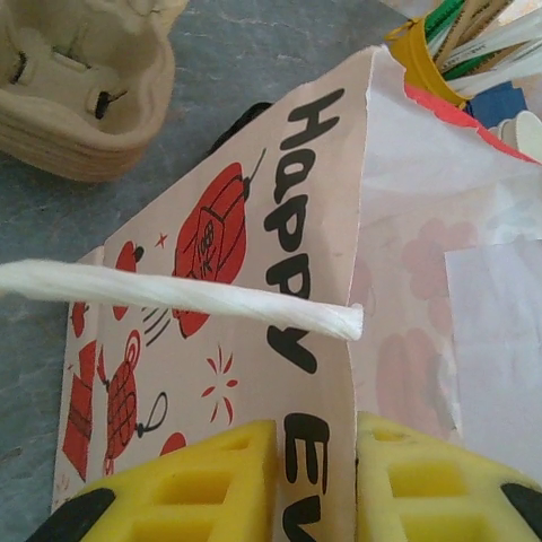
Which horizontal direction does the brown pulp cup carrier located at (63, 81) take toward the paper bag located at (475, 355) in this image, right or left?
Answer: Right
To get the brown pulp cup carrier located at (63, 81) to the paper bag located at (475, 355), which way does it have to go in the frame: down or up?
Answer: Down
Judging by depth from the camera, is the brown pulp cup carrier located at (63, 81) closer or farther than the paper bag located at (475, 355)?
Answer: Farther
